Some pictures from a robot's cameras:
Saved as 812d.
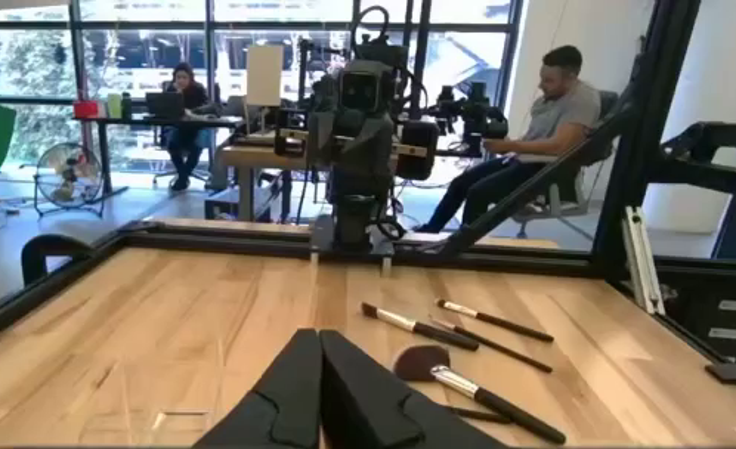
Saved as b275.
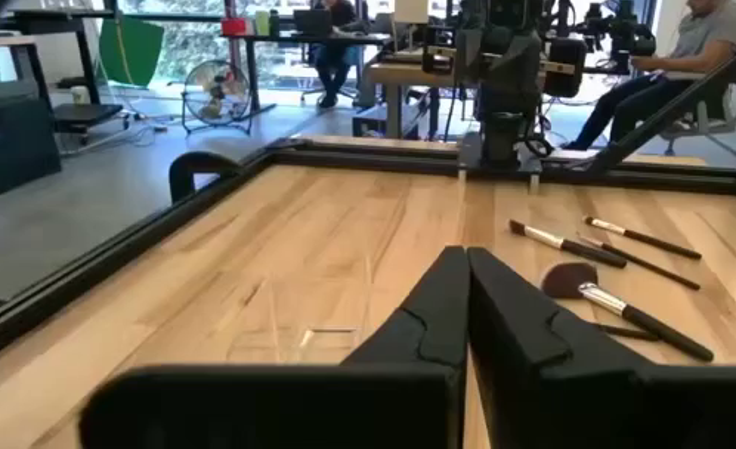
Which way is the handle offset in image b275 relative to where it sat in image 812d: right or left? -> right
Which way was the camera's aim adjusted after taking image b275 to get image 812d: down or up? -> up
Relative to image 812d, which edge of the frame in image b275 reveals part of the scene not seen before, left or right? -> left
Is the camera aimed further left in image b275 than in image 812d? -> yes
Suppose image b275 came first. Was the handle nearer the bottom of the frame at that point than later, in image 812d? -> no
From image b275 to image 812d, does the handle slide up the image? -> no
